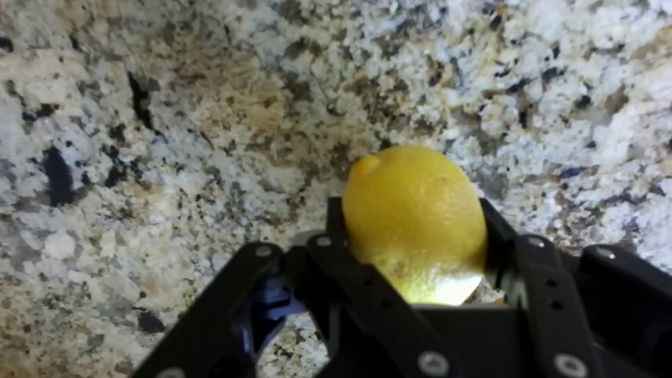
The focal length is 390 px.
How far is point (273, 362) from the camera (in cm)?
22.7
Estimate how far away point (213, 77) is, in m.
0.18
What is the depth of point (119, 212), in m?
0.21
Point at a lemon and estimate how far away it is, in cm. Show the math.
Pixel: (413, 217)
Edges: (346, 225), (485, 225)
Apparent span = 485 - 346 = 139 px
True span ~ 5.0 cm
Depth = focal length * true span / apparent span = 390 * 5.0 / 139 = 14.0 cm
